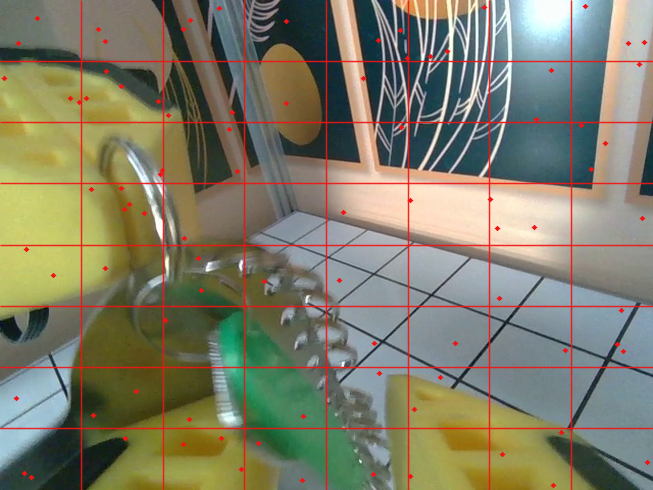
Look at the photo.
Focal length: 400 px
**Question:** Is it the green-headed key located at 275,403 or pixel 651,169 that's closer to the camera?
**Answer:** The green-headed key located at 275,403, it seems.

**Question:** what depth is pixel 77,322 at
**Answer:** That's 65.8 cm.

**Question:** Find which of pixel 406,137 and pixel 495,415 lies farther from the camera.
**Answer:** Looks like pixel 406,137.

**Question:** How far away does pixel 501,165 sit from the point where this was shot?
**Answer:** Its depth is about 50.7 cm.

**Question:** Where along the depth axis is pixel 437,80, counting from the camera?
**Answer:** 51.5 cm.

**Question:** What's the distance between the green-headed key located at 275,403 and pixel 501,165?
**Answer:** I'd say 51.6 cm.

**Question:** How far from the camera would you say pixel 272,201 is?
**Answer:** Maybe 88.6 cm.

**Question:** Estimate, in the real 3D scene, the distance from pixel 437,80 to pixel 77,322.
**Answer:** approx 66.3 cm

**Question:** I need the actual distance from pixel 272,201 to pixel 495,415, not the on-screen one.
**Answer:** roughly 84.0 cm

